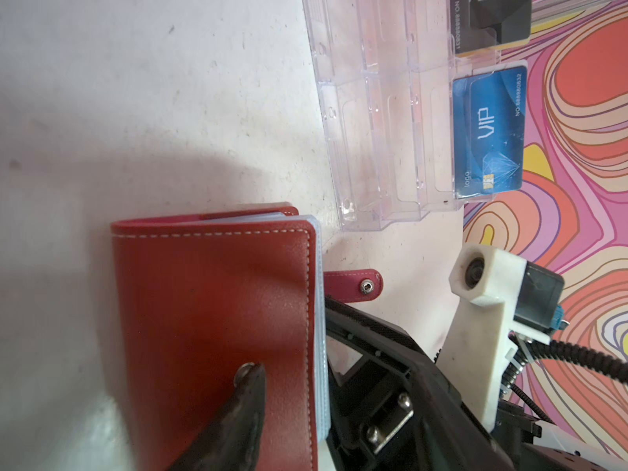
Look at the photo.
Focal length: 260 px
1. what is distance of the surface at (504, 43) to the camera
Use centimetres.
Roughly 17.5 centimetres from the viewpoint.
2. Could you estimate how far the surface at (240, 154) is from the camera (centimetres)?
That's 13.1 centimetres.
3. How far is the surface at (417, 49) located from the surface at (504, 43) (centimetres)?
About 6.3 centimetres, straight-line.
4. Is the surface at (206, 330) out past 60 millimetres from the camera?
yep
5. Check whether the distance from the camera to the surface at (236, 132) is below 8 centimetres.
nope
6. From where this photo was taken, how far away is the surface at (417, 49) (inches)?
7.2 inches.
